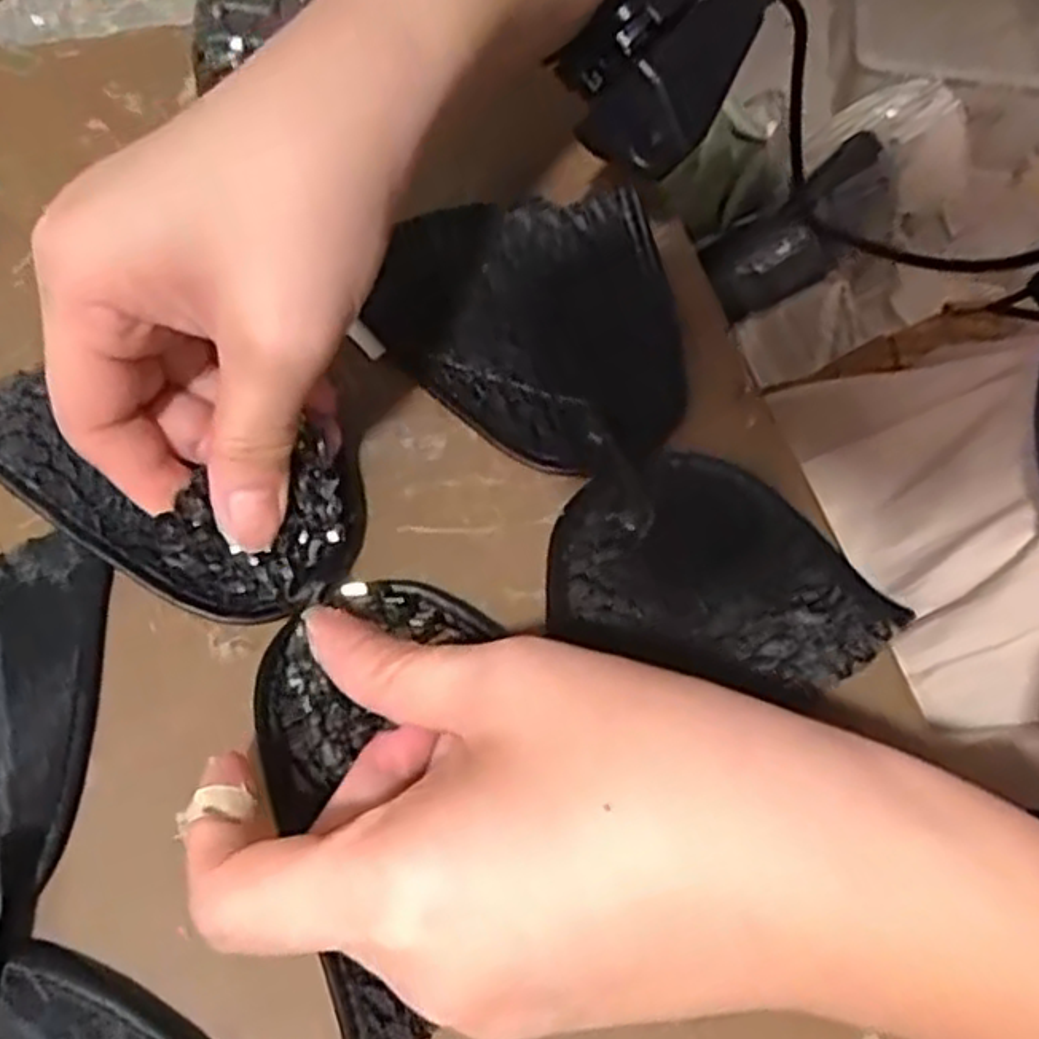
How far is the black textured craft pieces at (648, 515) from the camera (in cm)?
28.5
